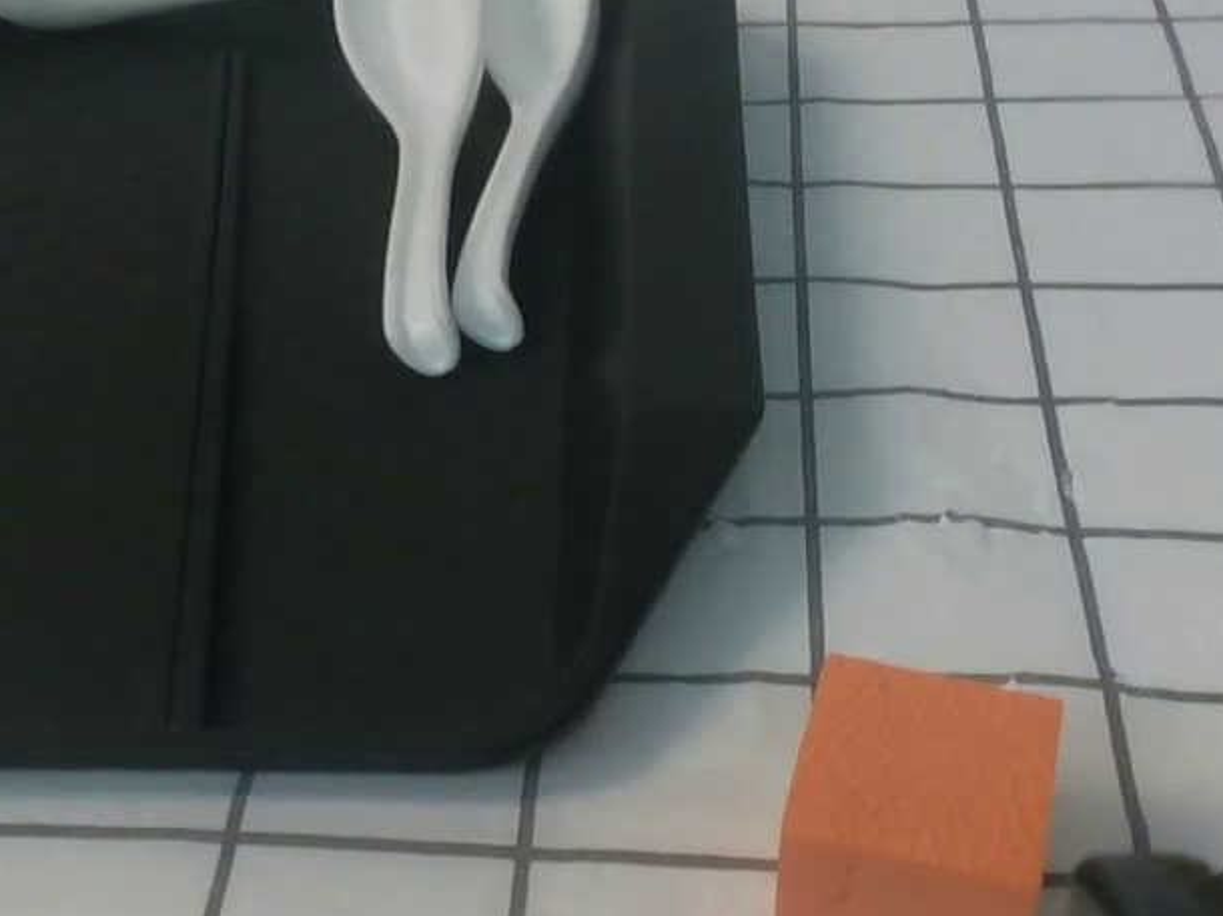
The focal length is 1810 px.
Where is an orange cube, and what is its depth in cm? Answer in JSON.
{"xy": [931, 750], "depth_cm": 24.5}
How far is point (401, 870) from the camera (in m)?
0.285
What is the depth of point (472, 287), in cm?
37.8
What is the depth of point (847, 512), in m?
0.337
